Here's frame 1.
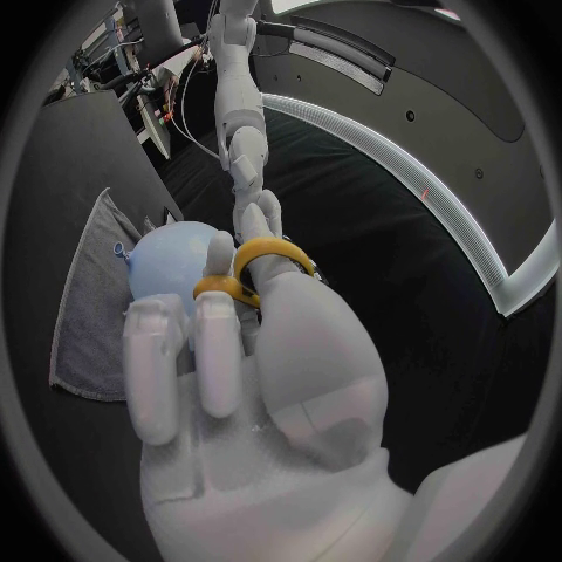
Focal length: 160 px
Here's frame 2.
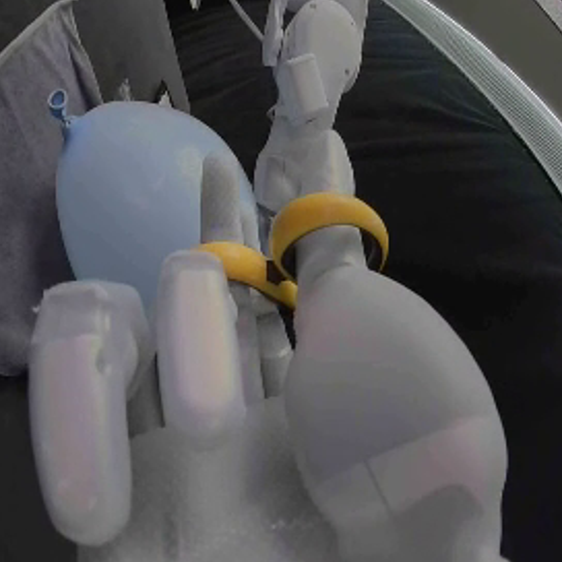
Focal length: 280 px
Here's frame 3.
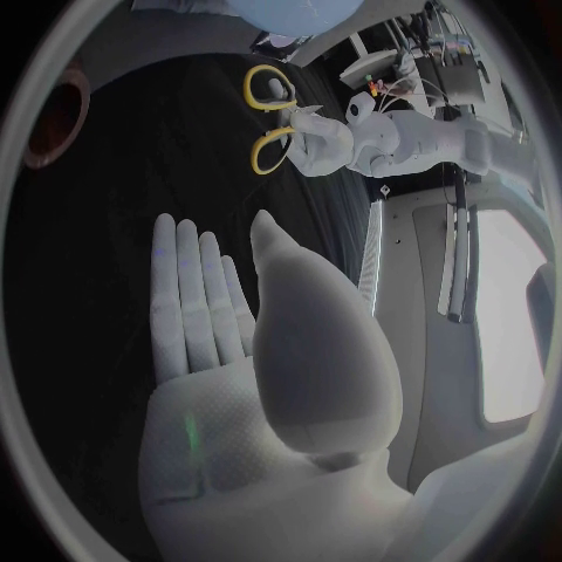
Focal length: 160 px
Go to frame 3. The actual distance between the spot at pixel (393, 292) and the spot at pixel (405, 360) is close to 0.63 meters.
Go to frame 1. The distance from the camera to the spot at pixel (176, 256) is 0.17 meters.
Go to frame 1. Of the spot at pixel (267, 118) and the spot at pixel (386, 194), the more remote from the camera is the spot at pixel (267, 118).
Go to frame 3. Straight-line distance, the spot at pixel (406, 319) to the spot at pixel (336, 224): 1.00 meters.
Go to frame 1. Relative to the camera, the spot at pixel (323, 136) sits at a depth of 1.50 meters.
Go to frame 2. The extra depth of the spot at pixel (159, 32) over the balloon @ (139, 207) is 0.34 meters.
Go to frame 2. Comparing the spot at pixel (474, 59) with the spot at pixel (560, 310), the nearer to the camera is the spot at pixel (560, 310).
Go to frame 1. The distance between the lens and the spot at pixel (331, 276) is 0.88 meters.
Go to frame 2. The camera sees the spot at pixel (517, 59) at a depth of 0.98 meters.
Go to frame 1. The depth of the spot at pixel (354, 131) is 1.22 meters.
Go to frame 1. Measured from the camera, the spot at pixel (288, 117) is 1.84 meters away.
